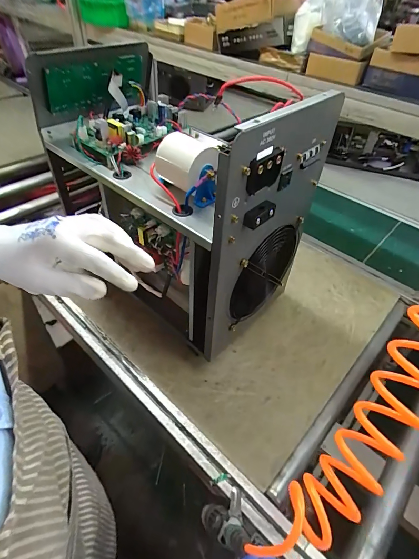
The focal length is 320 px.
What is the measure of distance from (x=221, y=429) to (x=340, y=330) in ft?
1.174

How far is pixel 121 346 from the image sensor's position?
0.686 m

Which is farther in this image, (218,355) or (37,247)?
(218,355)

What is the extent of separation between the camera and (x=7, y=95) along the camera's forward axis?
2150mm

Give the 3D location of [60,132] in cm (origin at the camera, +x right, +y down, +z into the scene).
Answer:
(-30.0, -29.5, 64.3)

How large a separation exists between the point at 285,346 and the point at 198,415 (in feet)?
0.792

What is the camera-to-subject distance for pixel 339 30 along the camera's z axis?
80.7cm

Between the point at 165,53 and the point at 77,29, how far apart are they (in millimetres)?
401

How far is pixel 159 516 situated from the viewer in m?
1.093

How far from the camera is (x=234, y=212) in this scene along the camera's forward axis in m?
0.395

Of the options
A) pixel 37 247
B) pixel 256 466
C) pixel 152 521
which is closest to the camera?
pixel 37 247

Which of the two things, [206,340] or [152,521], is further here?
[152,521]

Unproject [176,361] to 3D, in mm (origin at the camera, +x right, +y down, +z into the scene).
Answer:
(-69, 169, 657)

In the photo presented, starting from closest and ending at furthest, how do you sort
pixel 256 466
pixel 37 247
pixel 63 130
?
pixel 37 247 → pixel 256 466 → pixel 63 130

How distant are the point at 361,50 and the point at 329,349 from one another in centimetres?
69.4

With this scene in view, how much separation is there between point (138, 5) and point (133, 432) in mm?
1607

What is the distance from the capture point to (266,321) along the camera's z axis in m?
0.743

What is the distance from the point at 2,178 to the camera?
4.691 feet

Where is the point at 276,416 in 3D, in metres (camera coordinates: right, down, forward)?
(0.122, 0.249, 0.583)

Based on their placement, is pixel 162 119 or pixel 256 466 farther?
pixel 162 119

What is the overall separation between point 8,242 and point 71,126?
459 mm

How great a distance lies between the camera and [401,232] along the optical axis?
1.050m

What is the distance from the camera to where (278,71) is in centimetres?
88.0
